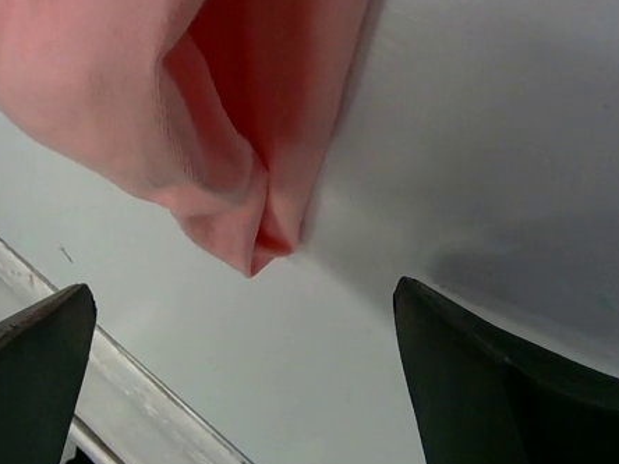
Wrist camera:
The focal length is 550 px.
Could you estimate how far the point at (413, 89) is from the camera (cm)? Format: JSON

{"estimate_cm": 12}

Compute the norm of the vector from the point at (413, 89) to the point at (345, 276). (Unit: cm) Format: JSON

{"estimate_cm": 7}

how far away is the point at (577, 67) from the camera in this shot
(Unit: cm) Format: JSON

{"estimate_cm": 10}

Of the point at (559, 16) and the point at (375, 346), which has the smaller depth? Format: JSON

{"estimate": "point at (559, 16)"}

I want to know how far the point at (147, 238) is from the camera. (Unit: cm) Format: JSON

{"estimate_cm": 25}

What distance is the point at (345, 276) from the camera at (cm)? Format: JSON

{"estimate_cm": 18}

